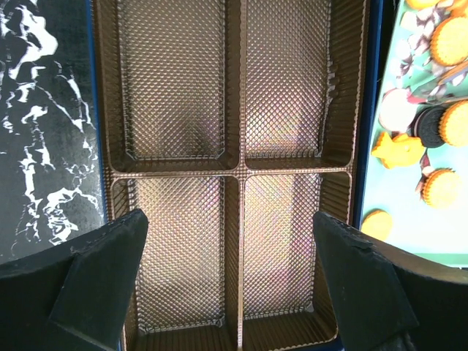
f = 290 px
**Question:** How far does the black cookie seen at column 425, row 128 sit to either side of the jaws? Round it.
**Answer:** 21 cm right

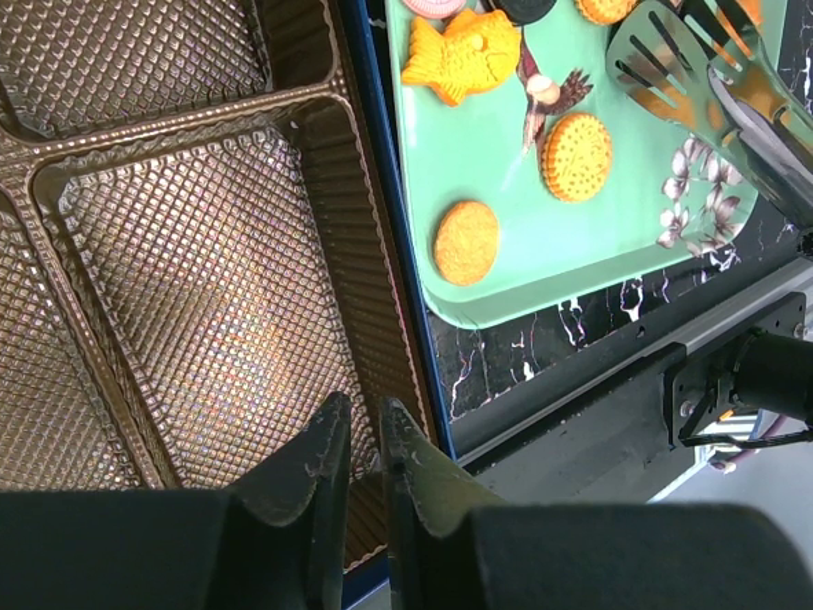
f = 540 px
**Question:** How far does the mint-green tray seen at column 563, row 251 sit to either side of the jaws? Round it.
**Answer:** 11 cm right

